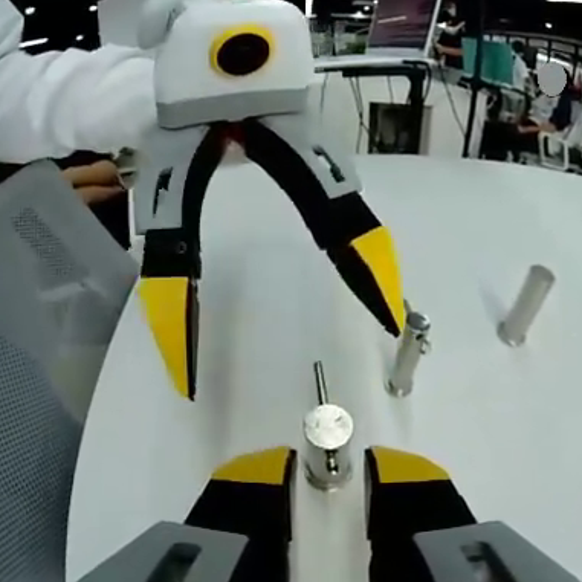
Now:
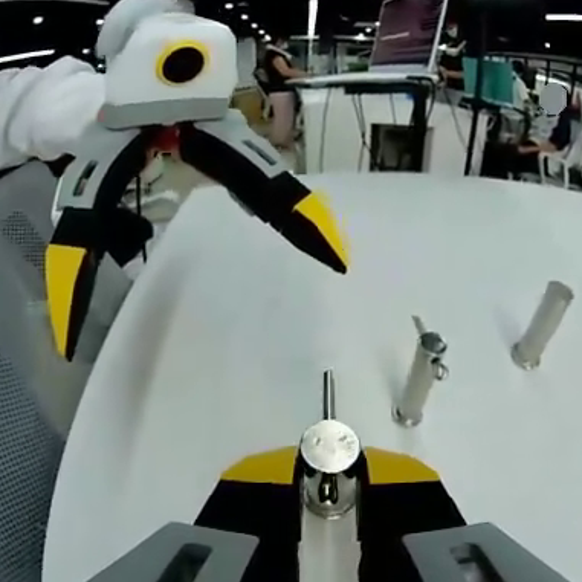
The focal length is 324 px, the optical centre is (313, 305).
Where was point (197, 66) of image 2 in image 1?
moved
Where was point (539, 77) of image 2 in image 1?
[540, 56]
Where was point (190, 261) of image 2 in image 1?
hidden
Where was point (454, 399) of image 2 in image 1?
[440, 373]
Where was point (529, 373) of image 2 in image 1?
[514, 350]
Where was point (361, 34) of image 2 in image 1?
[359, 12]
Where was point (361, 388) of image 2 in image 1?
[356, 363]
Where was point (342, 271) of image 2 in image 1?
moved
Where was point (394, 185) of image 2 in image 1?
[392, 167]
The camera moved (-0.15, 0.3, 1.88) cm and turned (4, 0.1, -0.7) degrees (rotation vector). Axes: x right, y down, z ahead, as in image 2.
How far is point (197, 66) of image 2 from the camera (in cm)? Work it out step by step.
Match in image 1: it moved, so can't triangulate
Estimated depth ≈ 12.4 cm
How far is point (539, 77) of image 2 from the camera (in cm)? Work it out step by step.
Match in image 1: (540, 56)
Lens distortion: too large to triangulate
Estimated depth ≈ 299.7 cm
